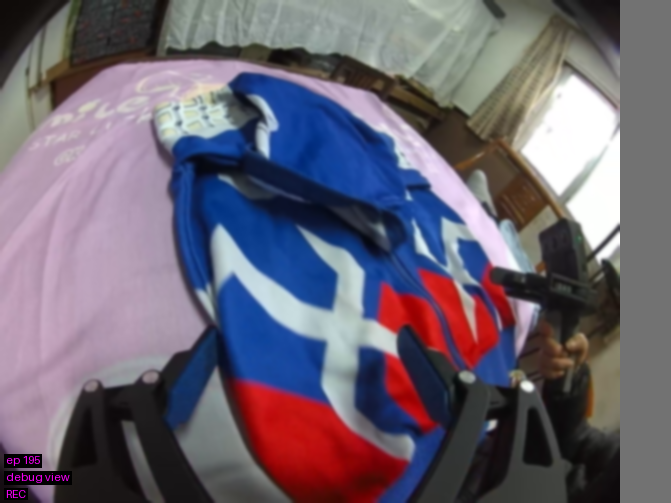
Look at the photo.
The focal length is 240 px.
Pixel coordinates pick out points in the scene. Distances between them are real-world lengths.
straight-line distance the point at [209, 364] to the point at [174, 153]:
17 centimetres
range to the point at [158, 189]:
15 centimetres
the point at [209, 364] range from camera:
9 centimetres
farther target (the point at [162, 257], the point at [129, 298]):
the point at [162, 257]
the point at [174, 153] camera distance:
16 centimetres
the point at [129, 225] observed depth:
12 centimetres
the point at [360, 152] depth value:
26 centimetres
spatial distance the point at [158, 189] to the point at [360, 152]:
22 centimetres
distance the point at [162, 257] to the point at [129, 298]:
3 centimetres
